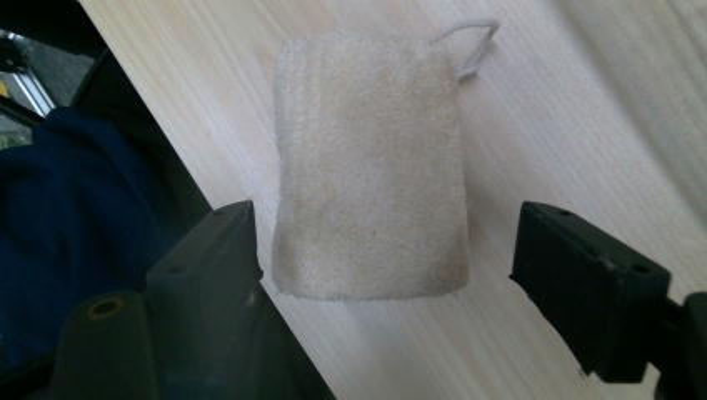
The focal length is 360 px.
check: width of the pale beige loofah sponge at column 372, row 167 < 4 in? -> yes
